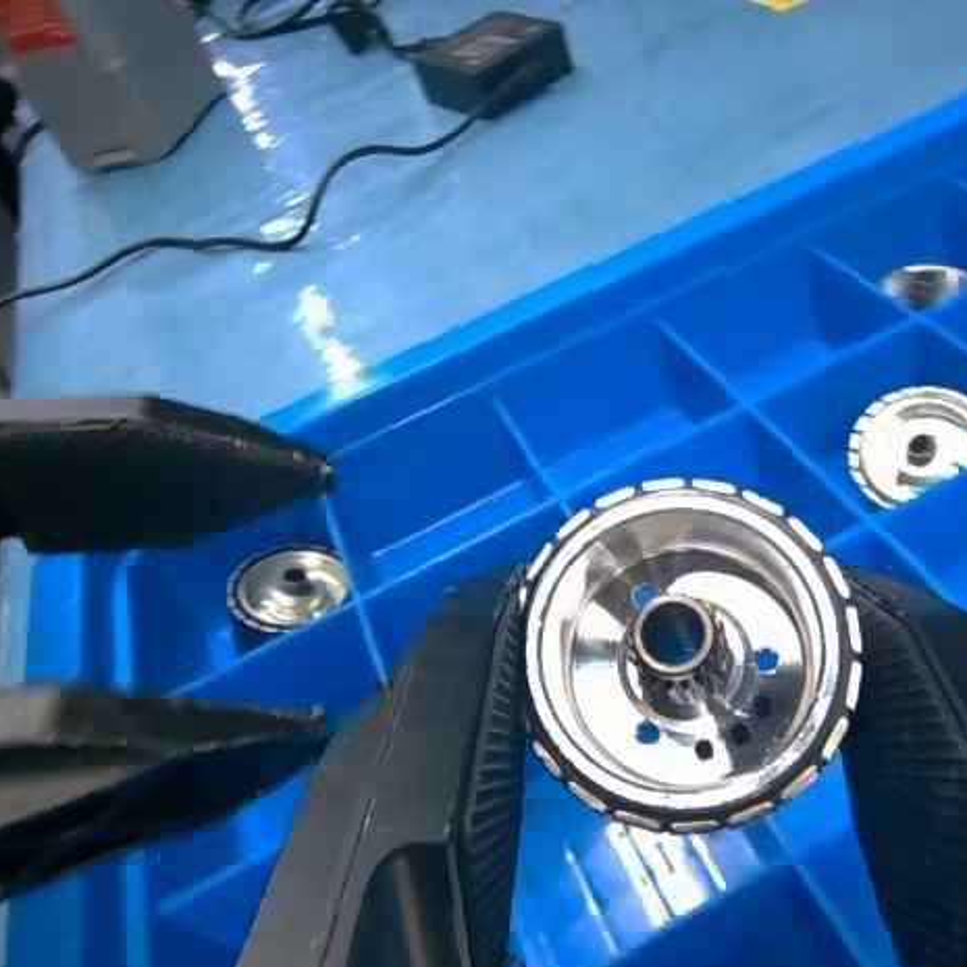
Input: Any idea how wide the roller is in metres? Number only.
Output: 0.035
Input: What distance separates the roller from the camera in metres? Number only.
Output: 0.092
